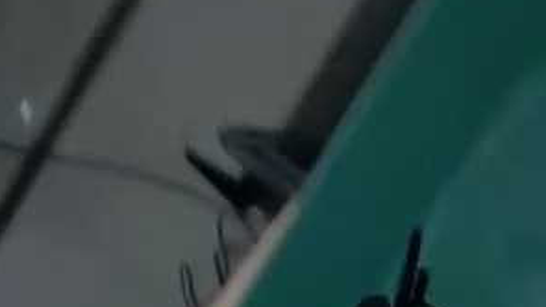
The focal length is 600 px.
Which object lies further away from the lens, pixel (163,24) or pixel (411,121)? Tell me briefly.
As for pixel (163,24) and pixel (411,121), the farther away is pixel (163,24).

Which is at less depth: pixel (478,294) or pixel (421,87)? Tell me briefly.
Depth-wise, of pixel (478,294) and pixel (421,87), the nearer is pixel (421,87).

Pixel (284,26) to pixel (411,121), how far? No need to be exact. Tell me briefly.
The distance separating pixel (284,26) and pixel (411,121) is roughly 112 centimetres.

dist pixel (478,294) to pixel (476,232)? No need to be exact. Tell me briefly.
The distance of pixel (478,294) from pixel (476,232) is about 3 centimetres.

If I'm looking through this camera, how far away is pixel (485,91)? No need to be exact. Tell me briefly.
The camera sees pixel (485,91) at a depth of 28 centimetres.

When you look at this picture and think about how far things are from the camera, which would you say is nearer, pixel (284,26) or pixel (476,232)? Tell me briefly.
Comparing pixel (284,26) with pixel (476,232), the nearer to the camera is pixel (476,232).

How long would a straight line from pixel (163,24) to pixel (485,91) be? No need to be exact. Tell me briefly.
The direct distance between pixel (163,24) and pixel (485,91) works out to 131 centimetres.

